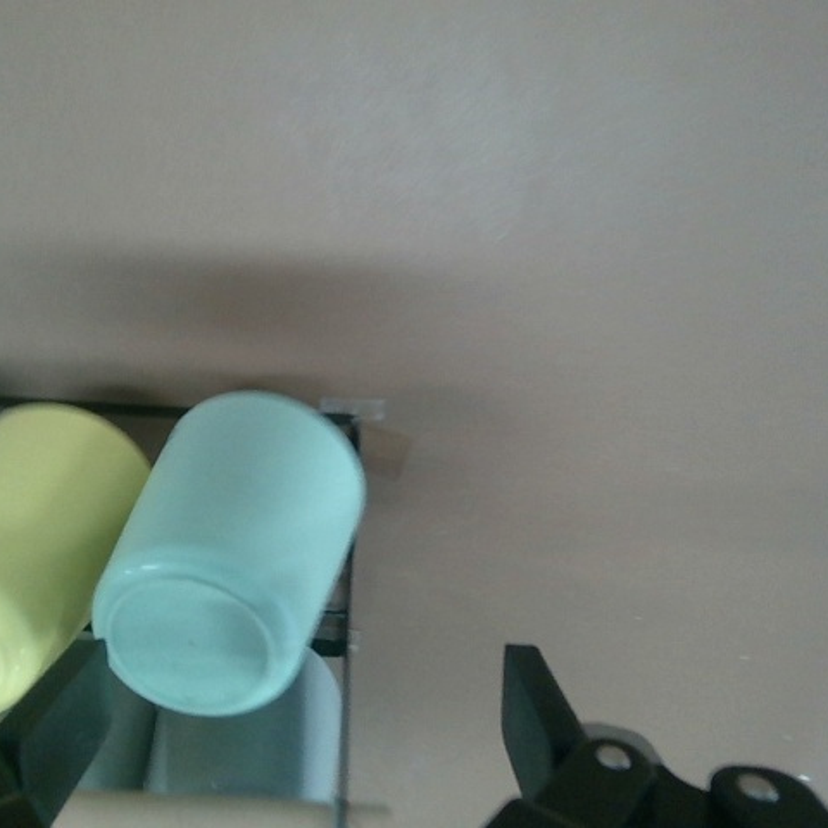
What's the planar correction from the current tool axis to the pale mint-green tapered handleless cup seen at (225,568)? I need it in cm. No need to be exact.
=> left by 2 and up by 2
